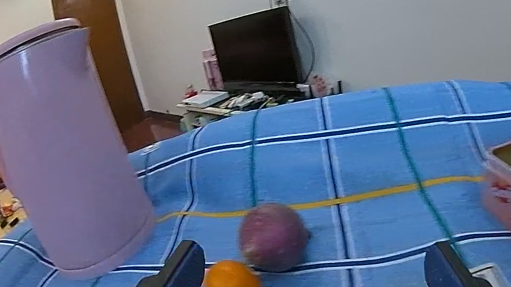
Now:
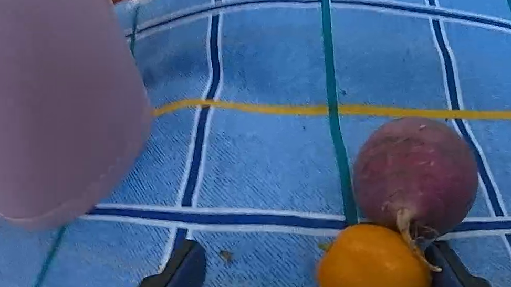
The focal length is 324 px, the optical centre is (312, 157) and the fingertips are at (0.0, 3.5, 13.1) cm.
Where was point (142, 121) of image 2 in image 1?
[147, 224]
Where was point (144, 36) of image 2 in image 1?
[152, 173]
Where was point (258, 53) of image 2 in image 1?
[214, 182]
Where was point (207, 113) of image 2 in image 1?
[183, 218]
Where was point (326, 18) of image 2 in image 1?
[252, 154]
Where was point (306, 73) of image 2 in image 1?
[241, 190]
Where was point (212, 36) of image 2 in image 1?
[190, 172]
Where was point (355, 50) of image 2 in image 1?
[270, 172]
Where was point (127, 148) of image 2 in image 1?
[136, 237]
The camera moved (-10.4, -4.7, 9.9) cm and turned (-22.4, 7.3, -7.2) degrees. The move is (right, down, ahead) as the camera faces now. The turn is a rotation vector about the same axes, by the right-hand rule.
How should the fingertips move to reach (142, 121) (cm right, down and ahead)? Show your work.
Same point in image 1: (147, 224)
Lens distortion: too large to triangulate
Estimated depth ~ 17.4 cm
Right of the camera ~ -10.2 cm
Down from the camera ~ -2.1 cm
Offset = (right, down, depth) - fingertips = (-10.2, -2.1, 17.4) - (0.0, 3.5, 13.1) = (-10.2, -5.6, 4.3) cm
Would the fingertips close on that exact spot? no
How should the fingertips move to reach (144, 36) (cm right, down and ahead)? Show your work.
Same point in image 1: (152, 173)
Lens distortion: large, but it mostly cancels out here
Corrected for the turn = (152, 173) rotated by (22.4, -7.3, 7.2) degrees = (89, 11)
Parallax in x = 89 - 144 = -55 px
Pixels from centre = 89 - 312 = -223 px
Depth = (focal length * move right - pixels from centre * move ahead) / parallax = (324 * (-10.4) - (-223) * 9.9) / (-55) = (-3369.6 - (-2207.7)) / (-55) = -1161.9 / (-55) = 21.1 cm
Right of the camera ~ -12.8 cm
Down from the camera ~ -9.3 cm
Offset = (right, down, depth) - fingertips = (-12.8, -9.3, 21.1) - (0.0, 3.5, 13.1) = (-12.8, -12.8, 8.0) cm
Would the fingertips close on that exact spot? no
